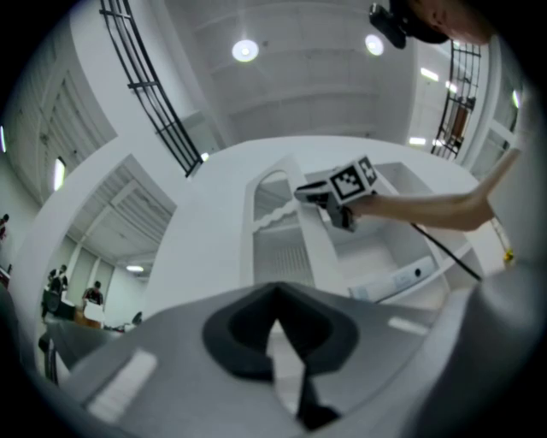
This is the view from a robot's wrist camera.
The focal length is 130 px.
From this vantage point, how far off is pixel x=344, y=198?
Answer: Approximately 0.8 ft
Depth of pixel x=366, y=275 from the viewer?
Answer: Approximately 1.7 ft
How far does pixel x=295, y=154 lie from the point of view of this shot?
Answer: Approximately 4.3 ft
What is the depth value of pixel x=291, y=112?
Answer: Approximately 11.8 ft
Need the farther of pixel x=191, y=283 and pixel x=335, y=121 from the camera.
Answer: Pixel x=335, y=121
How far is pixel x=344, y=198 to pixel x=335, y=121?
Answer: Approximately 17.9 ft
